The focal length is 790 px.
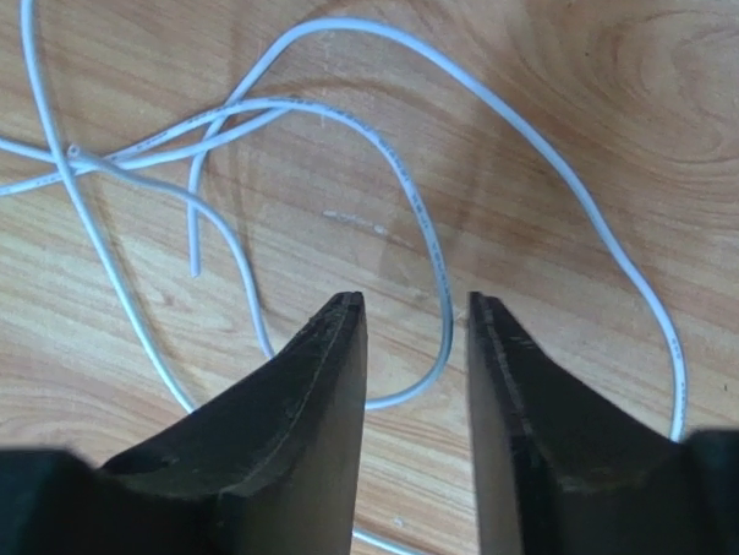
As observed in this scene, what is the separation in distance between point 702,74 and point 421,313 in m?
0.072

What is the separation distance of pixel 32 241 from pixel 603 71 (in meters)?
0.132

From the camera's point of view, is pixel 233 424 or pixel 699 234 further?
pixel 699 234

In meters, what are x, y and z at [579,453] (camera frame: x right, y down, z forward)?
(0.020, 0.017, 0.076)

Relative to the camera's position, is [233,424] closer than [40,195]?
Yes

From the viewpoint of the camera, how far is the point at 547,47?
12.8cm

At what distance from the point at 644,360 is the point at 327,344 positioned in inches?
2.86

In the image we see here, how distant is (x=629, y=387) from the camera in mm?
160

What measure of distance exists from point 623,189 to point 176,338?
10.8 cm

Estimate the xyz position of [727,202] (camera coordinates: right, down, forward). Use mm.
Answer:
(62, -13, 133)

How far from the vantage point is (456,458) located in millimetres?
184

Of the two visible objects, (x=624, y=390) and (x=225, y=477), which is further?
(x=624, y=390)

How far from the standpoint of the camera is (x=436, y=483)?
0.625 ft

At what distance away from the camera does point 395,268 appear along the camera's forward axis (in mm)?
160

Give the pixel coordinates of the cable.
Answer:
[434, 248]

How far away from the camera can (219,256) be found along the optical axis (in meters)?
0.172

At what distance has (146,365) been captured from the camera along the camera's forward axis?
197mm

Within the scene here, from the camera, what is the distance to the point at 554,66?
0.424 feet
